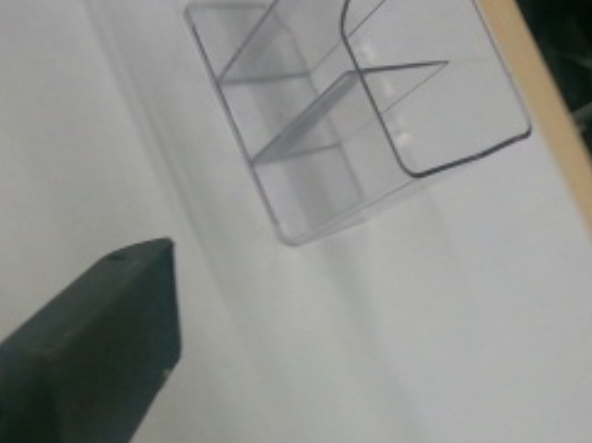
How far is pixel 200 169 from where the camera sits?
9.20 inches

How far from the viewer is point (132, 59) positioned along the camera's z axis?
0.767ft

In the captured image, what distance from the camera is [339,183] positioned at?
0.20m

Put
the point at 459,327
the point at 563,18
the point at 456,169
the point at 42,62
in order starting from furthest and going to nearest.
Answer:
1. the point at 563,18
2. the point at 459,327
3. the point at 42,62
4. the point at 456,169

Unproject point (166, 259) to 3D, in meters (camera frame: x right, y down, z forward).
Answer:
(-0.021, 0.006, 0.090)

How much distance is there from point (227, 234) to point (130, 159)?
49mm

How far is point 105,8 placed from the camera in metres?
0.23

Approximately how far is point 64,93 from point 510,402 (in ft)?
0.88

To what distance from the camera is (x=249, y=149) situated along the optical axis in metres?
0.24

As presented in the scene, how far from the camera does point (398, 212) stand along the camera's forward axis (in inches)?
11.22

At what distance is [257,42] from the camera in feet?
0.71

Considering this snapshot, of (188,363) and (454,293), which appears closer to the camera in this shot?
(188,363)

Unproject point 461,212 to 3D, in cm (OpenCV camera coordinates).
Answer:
(10.0, -0.5, 31.1)

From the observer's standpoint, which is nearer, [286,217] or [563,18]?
[286,217]

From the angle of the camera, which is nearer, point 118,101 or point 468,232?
point 118,101

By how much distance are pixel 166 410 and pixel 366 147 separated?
119 millimetres

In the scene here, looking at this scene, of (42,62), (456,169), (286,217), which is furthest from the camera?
(286,217)

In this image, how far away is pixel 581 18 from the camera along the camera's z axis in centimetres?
145.8

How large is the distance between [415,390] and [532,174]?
19.3cm

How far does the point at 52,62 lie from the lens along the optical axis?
8.49 inches

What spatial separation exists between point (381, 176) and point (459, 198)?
153mm

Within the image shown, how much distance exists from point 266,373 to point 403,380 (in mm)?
74

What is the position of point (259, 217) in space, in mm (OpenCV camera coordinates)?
(-16, -1, 240)
